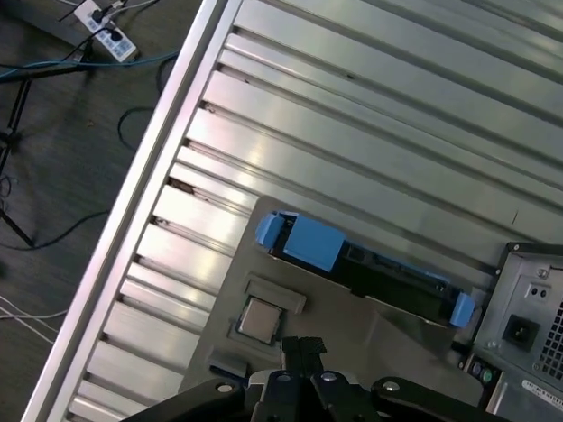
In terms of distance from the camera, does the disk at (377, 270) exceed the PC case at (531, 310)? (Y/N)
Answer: N
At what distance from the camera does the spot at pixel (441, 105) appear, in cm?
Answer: Approximately 34.7 cm.
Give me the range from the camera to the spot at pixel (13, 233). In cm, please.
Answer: 116.1 cm or so.
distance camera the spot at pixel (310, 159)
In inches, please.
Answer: About 13.5 in from the camera.
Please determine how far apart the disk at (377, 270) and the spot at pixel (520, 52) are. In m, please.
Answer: approx 0.309 m
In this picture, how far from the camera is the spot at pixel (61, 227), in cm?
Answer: 116.7 cm from the camera.
